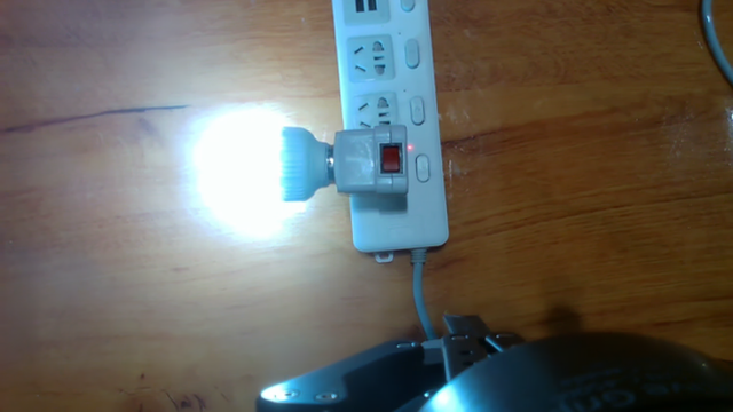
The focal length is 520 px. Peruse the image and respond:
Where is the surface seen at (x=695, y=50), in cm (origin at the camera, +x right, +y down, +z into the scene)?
(25.2, -12.3, 40.7)

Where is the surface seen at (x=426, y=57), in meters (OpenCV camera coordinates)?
(0.038, -0.109, 0.377)

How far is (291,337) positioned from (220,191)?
12.7 centimetres

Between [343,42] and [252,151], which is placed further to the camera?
[252,151]

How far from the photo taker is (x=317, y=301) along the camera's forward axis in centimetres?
40.4

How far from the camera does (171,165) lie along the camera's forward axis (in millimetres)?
411

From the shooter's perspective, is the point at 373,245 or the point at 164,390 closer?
the point at 373,245

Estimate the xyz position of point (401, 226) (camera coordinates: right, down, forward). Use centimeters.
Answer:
(2.0, 1.3, 37.2)

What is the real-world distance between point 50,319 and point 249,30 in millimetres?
276

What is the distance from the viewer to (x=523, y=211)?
15.90 inches

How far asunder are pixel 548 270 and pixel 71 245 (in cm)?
37.3

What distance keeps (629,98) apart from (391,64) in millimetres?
190

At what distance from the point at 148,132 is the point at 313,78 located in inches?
5.41

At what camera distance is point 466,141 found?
0.407 metres

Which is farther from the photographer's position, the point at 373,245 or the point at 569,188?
the point at 569,188

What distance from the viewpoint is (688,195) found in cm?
40.2

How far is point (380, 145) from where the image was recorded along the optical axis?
1.033ft

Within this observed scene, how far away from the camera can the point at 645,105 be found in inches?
15.98

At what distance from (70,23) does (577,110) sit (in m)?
0.410

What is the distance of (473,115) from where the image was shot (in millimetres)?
408

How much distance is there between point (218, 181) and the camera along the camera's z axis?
1.344ft
